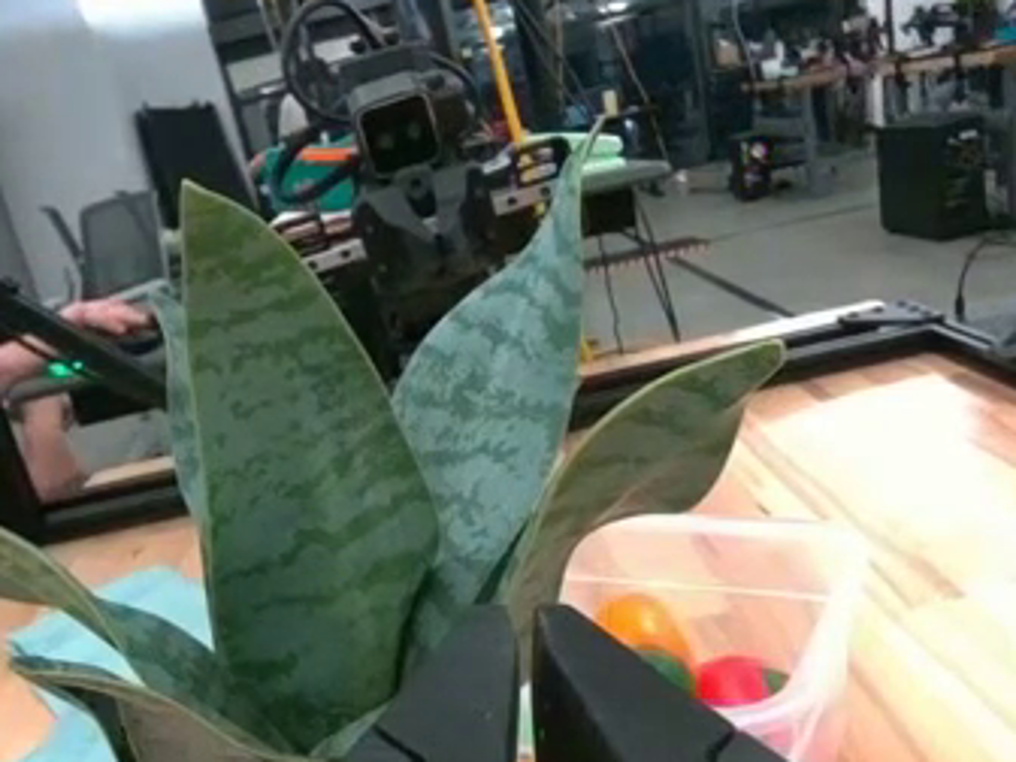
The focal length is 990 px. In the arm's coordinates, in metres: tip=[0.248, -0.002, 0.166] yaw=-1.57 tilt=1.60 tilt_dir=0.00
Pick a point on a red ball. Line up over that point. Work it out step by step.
Red ball: at (733, 669)
Spot straight below the gripper: below the picture
Error right in the picture ~ 0.065 m
Error up in the picture ~ 0.209 m
Picture right, in the arm's axes = (cos(yaw), sin(yaw)) = (cos(-1.57), sin(-1.57)) = (0.001, -1.000)
Picture up, in the arm's axes = (-sin(yaw), cos(yaw)) = (1.000, 0.001)
Move = error right * picture right + error up * picture up = 0.065 * (0.001, -1.000) + 0.209 * (1.000, 0.001) = (0.209, -0.065) m
Goal = tip + move = (0.248, -0.002) + (0.209, -0.065) = (0.457, -0.067) m
Distance to move = sqrt(0.209**2 + (-0.065)**2) = 0.219 m
Already lined up (within 0.02 m)? 0.219 >= 0.02, so no
